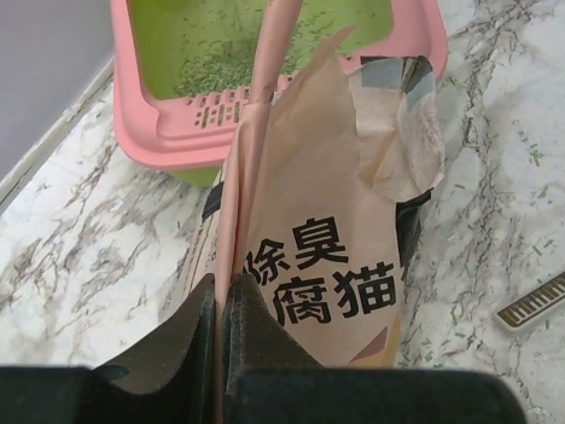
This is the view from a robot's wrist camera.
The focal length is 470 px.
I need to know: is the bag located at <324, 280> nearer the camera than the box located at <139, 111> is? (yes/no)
Yes
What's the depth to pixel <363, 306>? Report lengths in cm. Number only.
22.3
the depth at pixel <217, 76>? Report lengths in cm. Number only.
51.4
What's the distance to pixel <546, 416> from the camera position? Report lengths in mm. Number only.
306
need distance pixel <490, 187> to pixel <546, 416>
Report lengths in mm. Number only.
171
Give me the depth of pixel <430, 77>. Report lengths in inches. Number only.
9.8
